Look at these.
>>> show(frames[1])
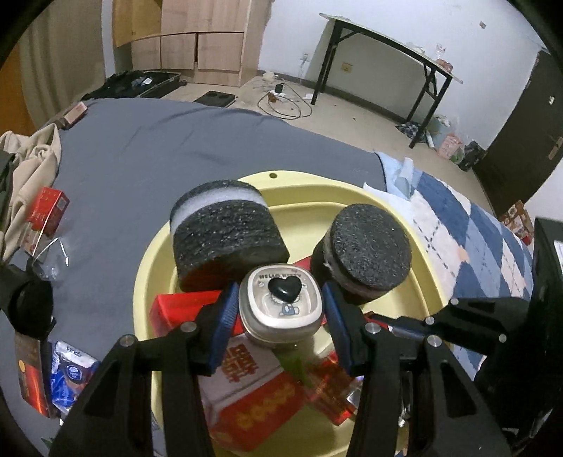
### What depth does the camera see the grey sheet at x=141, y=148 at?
8.8 in

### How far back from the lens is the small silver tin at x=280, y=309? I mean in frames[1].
4.0 in

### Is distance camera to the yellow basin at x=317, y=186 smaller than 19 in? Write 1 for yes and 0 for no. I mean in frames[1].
1

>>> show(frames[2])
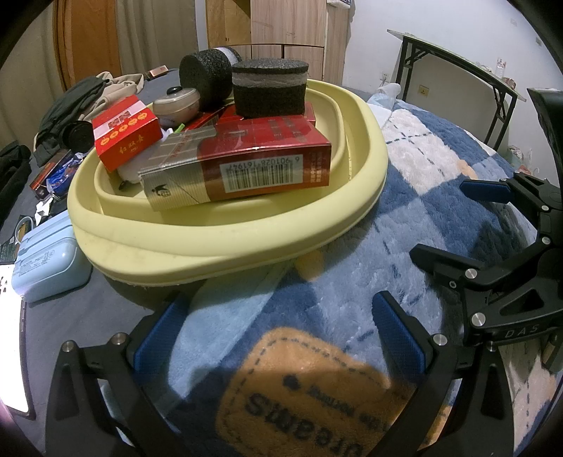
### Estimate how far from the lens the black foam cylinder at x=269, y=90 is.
4.9 in

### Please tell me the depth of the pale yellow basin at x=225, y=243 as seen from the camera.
3.2 in

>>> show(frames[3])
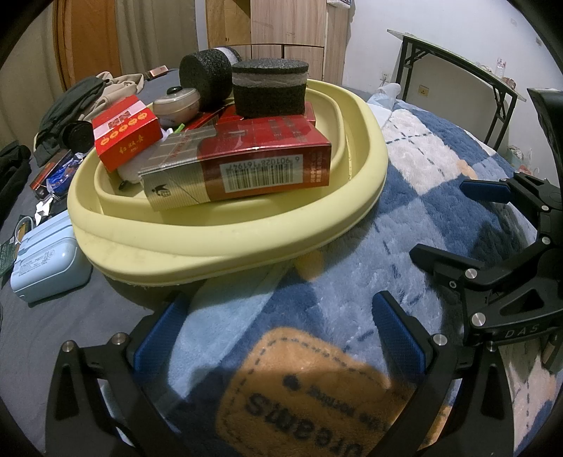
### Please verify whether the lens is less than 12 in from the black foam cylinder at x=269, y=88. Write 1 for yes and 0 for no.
1

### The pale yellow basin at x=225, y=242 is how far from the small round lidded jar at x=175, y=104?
5.5 in

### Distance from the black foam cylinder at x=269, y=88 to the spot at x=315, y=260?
4.6 in

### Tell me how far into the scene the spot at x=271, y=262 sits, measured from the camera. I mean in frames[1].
4.6 in

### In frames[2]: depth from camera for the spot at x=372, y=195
4.1 in

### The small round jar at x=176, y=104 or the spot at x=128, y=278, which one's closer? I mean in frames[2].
The spot at x=128, y=278

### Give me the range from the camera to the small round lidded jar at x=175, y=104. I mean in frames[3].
5.5 in

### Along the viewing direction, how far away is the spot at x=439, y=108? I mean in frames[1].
51.9 in

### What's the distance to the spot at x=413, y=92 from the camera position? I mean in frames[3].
50.0 in

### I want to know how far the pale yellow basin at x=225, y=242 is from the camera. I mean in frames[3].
3.2 in

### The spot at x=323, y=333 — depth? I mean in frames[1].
5.9 in

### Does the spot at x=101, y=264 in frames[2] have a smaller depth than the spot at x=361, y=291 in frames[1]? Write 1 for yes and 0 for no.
1

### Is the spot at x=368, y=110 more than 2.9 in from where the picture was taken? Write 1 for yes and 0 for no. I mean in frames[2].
1

